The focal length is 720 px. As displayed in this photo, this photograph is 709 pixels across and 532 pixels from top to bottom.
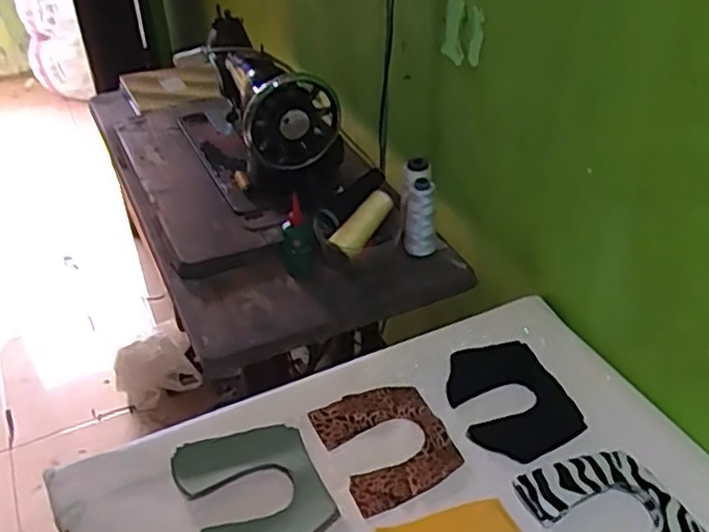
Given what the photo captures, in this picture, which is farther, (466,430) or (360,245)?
(360,245)

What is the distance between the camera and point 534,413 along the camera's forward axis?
2.577 feet

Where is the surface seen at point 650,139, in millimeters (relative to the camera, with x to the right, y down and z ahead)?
(298, -128, 720)

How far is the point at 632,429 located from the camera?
76.5cm

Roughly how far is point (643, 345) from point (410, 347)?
0.265m

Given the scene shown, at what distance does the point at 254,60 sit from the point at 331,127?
18.7 centimetres

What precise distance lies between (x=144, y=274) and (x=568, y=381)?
1.921 metres

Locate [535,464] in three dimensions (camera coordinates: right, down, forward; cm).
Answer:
(18.5, 20.2, 73.2)

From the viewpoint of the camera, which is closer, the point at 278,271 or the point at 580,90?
the point at 580,90

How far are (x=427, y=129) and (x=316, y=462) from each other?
58.6 centimetres

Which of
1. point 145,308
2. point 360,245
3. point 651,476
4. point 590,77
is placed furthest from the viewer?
point 145,308

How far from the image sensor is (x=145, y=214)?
1.177m

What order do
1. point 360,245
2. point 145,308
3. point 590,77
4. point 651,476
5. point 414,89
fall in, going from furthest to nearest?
point 145,308 > point 414,89 > point 360,245 > point 590,77 > point 651,476

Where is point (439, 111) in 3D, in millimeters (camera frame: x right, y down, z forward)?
(128, -233, 1080)

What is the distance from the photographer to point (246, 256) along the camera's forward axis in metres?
1.037

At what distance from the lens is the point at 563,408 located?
789mm

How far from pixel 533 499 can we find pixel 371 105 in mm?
797

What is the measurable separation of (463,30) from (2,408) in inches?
59.12

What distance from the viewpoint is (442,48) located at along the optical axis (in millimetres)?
999

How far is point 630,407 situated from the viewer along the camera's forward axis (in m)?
0.794

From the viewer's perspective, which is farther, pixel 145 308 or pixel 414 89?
pixel 145 308

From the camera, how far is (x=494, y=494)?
2.303 feet

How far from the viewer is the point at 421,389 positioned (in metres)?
0.812
